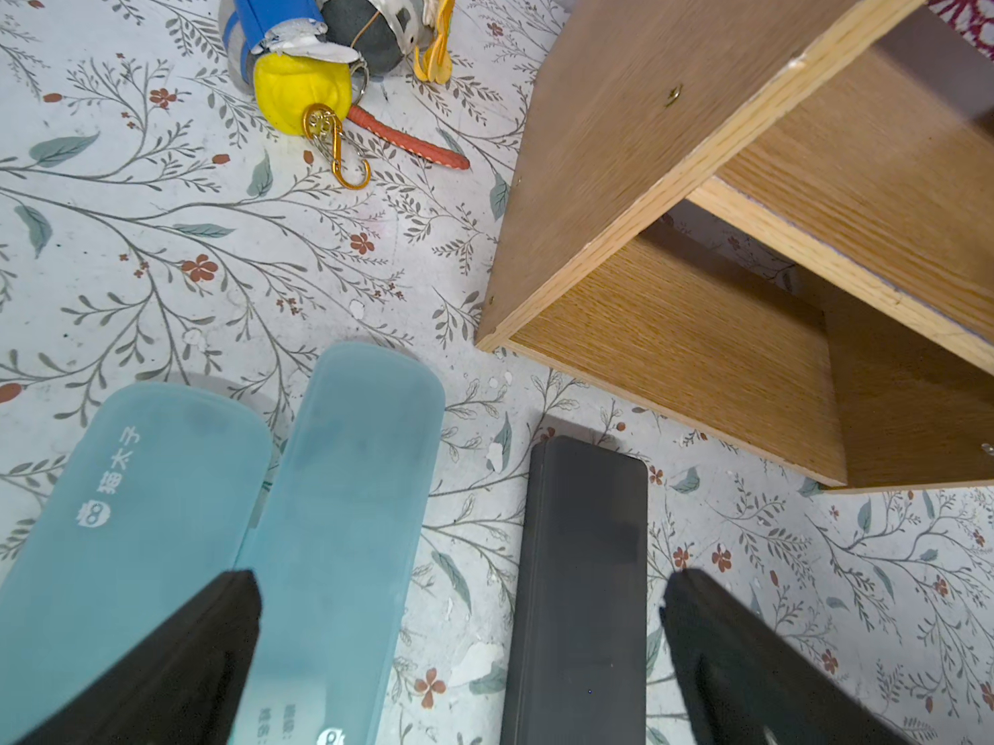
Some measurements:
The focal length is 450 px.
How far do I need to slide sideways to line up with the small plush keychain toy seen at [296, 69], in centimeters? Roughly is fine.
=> left by 10 centimeters
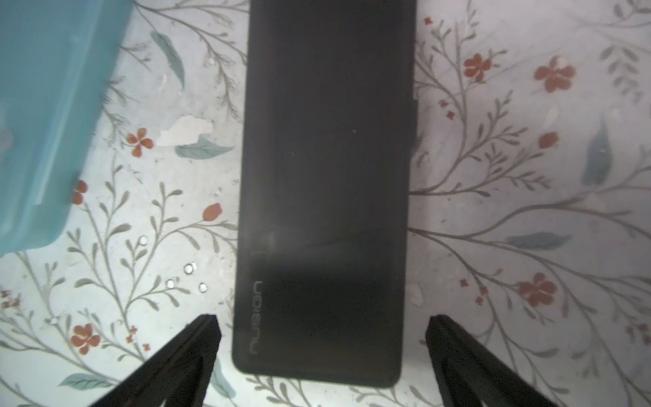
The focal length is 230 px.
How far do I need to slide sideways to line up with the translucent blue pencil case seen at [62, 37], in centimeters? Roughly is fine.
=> left by 13 centimeters
